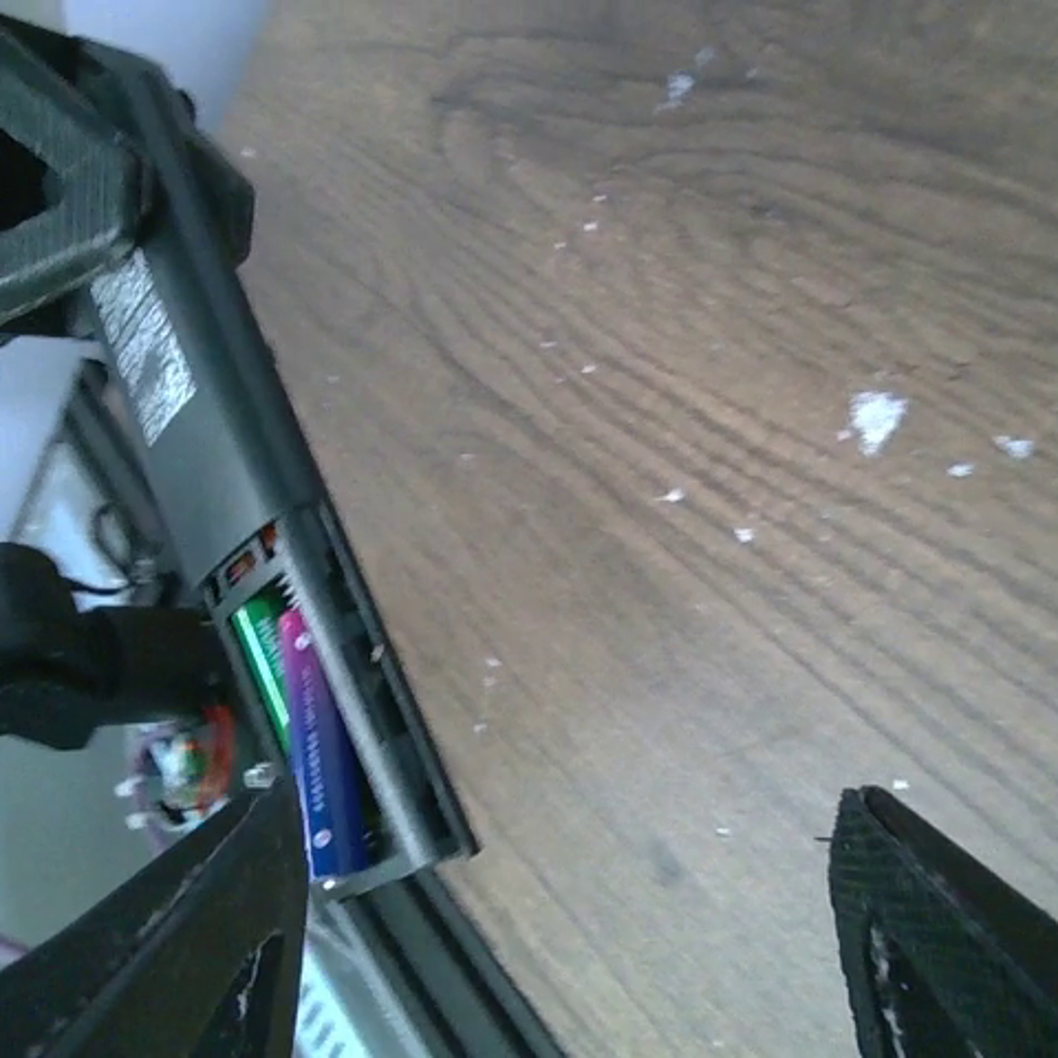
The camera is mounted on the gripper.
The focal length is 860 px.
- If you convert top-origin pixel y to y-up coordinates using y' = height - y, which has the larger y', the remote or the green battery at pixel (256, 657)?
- The remote.
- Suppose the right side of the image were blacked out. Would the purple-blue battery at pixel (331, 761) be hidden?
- No.
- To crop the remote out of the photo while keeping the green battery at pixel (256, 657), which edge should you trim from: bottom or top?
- Top.
